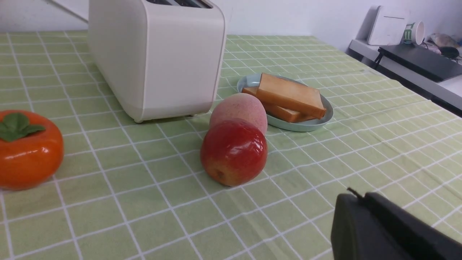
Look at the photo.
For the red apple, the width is 0.075 m.
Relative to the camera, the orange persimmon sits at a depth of 0.306 m.
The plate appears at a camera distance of 0.521 m.
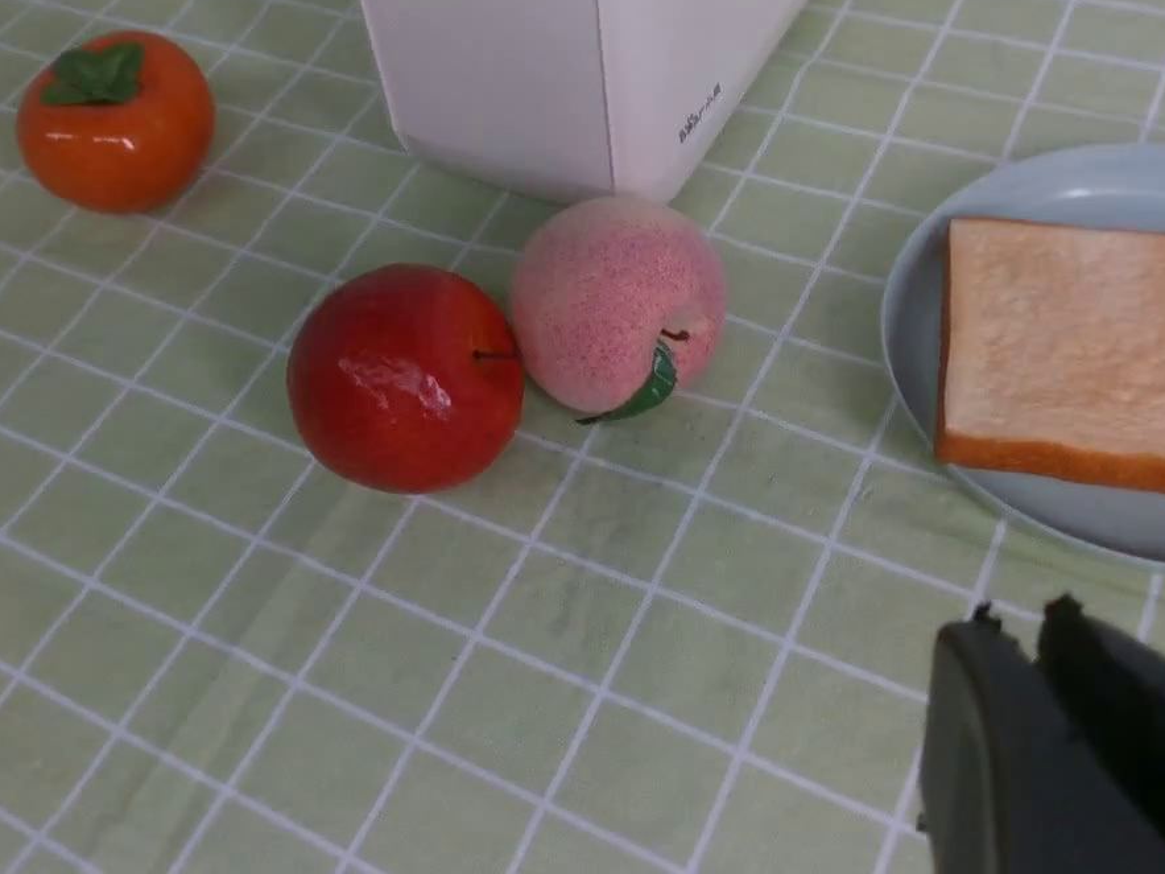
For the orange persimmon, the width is 0.086 m.
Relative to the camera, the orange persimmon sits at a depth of 0.525 m.
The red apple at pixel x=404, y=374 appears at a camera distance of 0.394 m.
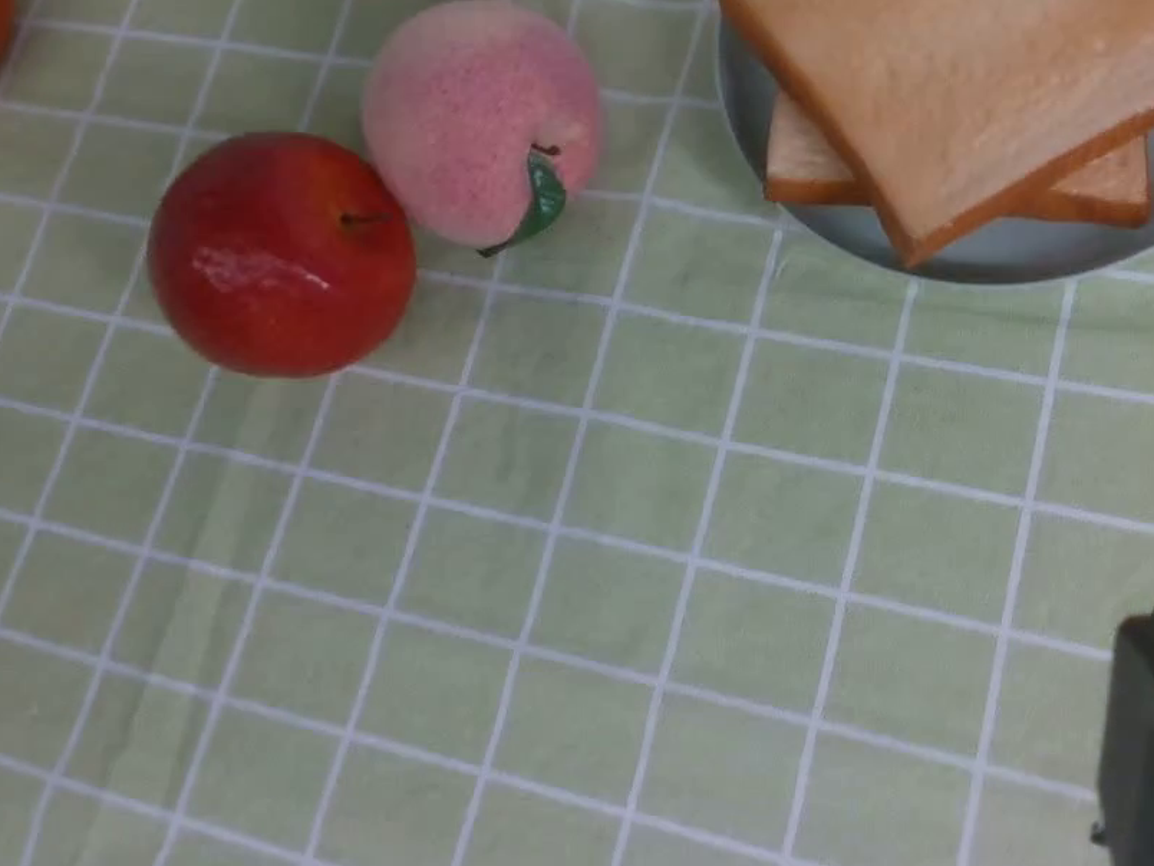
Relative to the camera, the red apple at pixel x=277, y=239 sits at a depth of 0.402 m.
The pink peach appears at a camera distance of 0.398 m.
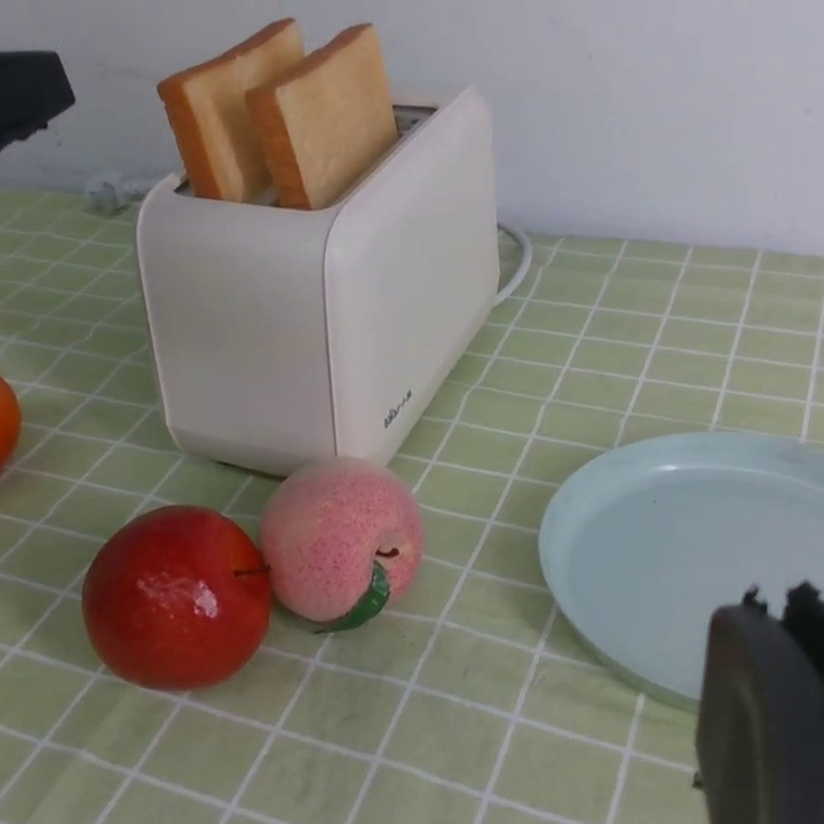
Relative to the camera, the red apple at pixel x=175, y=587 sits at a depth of 0.439 m.
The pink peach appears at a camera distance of 0.466 m.
